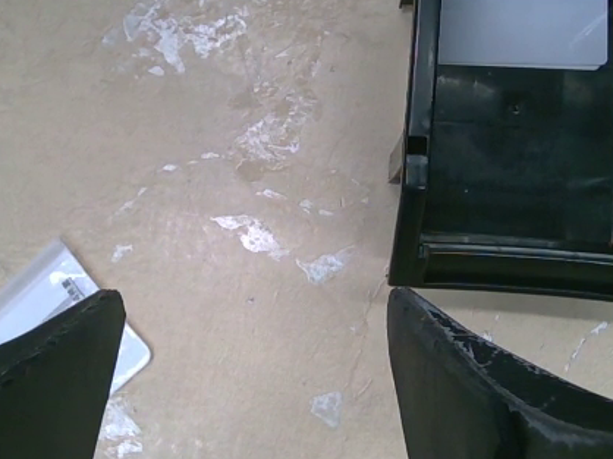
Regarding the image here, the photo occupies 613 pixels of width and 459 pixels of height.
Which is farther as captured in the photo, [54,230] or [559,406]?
[54,230]

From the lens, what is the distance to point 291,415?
0.956 ft

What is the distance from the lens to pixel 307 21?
0.295 m

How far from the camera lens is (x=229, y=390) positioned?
0.294 metres

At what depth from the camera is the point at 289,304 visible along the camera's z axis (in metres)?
0.293

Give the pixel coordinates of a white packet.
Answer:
(28, 320)

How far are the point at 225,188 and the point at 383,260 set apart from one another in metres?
0.089

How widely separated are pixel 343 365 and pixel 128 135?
165 millimetres

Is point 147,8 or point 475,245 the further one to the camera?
point 147,8

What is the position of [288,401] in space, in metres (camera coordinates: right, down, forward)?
(-0.009, 0.086, 0.292)

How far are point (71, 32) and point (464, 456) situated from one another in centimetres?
30.0

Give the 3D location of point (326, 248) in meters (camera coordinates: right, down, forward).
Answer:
(0.010, 0.009, 0.292)

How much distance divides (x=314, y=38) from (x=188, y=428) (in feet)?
0.697

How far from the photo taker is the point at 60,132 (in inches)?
11.93

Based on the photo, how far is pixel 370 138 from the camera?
0.956 ft

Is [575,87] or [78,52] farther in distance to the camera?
[78,52]

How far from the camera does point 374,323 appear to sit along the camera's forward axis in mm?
289

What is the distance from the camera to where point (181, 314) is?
0.972ft
